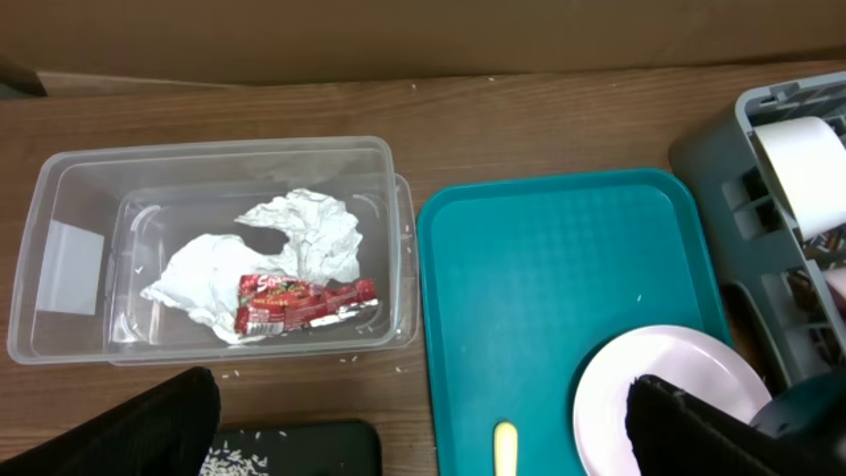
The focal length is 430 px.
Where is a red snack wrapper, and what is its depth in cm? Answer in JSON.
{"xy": [286, 304], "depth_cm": 41.5}
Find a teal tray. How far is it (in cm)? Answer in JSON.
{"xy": [565, 262], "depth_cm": 46.2}
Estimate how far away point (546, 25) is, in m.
0.451
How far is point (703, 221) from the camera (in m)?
0.466
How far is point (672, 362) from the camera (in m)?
0.432
